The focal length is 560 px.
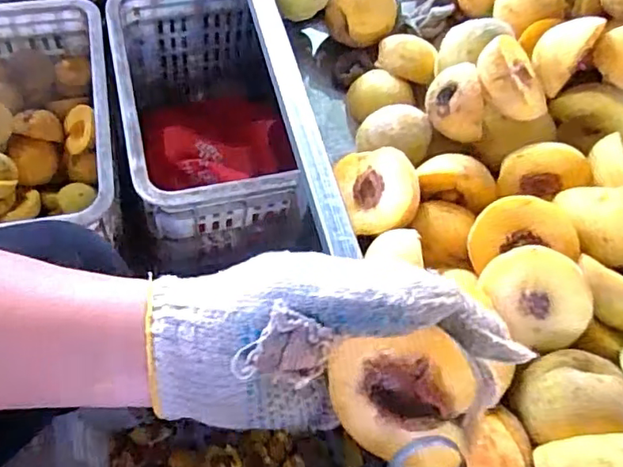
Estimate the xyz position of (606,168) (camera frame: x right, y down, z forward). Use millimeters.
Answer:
(218, -52, 461)

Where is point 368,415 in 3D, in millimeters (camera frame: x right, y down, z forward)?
(23, 79, 268)

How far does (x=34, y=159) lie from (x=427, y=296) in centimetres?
67.4

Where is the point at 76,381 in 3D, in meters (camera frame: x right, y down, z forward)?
(-0.116, 0.072, 0.272)

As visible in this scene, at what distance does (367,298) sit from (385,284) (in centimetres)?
1.1

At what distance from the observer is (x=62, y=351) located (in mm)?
266

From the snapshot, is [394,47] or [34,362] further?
[394,47]

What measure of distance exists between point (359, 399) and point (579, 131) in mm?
346

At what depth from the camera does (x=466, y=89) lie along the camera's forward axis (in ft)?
1.479

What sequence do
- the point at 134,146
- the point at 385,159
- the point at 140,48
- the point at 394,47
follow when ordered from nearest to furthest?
1. the point at 385,159
2. the point at 394,47
3. the point at 134,146
4. the point at 140,48

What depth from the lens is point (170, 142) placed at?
781mm

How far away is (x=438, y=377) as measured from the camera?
25.3 cm

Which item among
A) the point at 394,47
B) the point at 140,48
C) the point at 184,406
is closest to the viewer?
the point at 184,406

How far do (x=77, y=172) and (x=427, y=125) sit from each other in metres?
0.515

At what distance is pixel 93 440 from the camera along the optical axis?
2.034 ft

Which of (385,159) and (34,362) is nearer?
(34,362)

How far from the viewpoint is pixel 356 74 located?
546 mm

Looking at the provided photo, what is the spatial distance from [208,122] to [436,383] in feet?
2.057

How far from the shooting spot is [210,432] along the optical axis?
2.499 ft

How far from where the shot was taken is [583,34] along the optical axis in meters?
0.466

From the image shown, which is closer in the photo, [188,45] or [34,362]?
[34,362]

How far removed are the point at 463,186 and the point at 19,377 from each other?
331 mm

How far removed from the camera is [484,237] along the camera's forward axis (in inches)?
16.48
